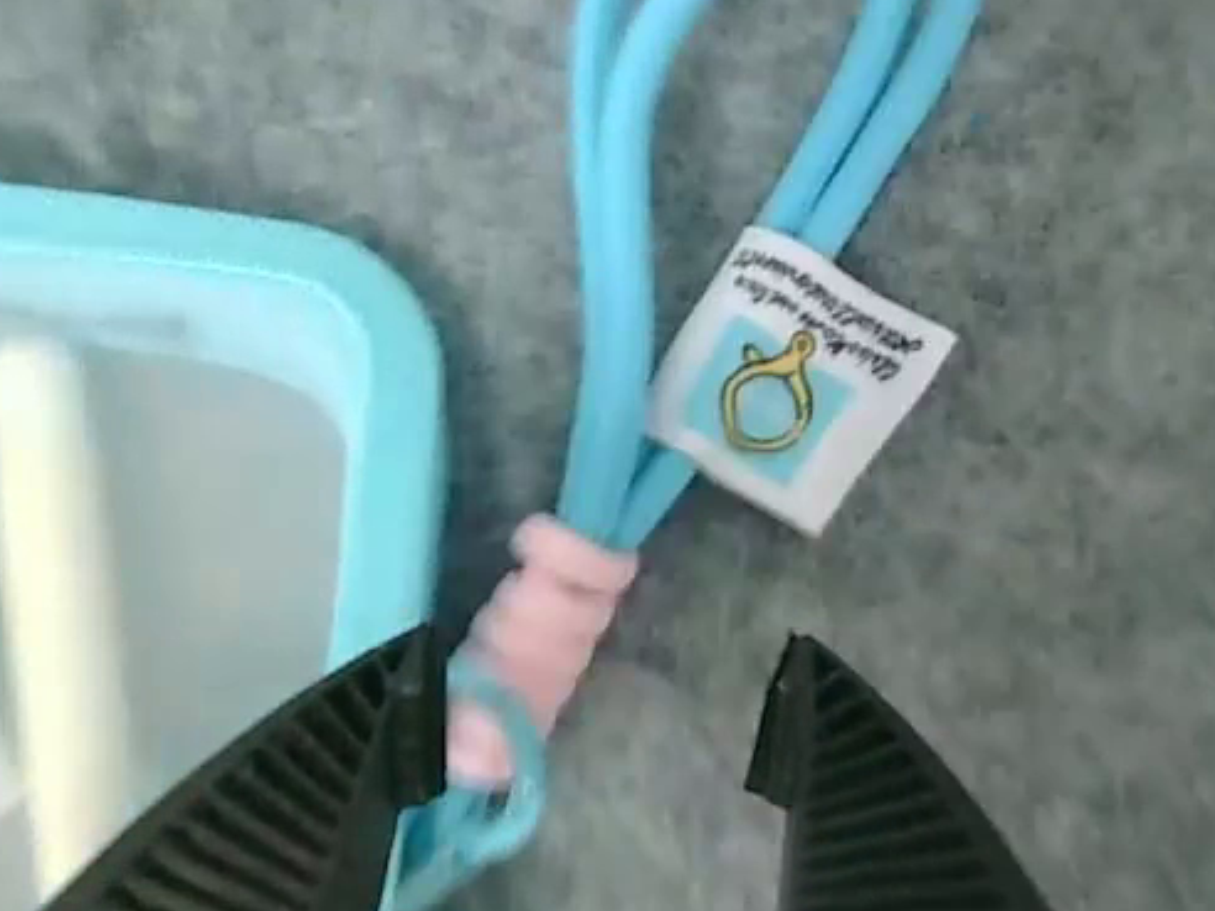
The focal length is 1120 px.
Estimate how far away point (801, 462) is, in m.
0.142
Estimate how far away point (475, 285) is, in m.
0.147
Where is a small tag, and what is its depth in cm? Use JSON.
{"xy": [793, 366], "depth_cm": 14.1}
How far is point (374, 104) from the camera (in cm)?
14.6
